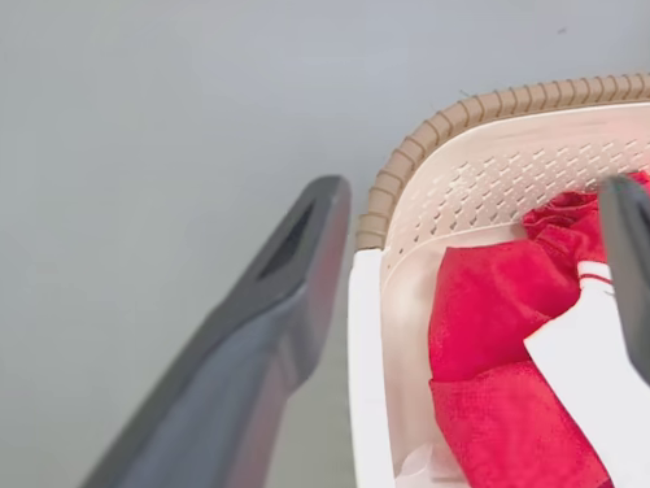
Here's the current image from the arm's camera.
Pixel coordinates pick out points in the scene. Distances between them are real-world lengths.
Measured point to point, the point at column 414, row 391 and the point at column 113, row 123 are 20.8 centimetres apart.
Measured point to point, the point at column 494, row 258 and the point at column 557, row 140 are 6.2 centimetres apart.
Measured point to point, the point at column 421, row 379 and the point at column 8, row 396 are 18.6 centimetres apart.
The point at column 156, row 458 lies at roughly 7.0 centimetres from the camera.
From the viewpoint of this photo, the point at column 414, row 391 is 29.5 centimetres away.
